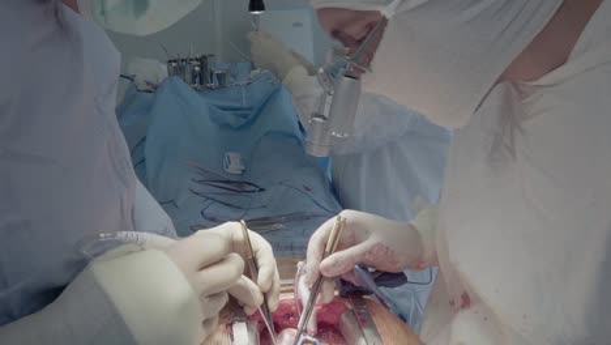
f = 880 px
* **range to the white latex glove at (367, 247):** 118 centimeters
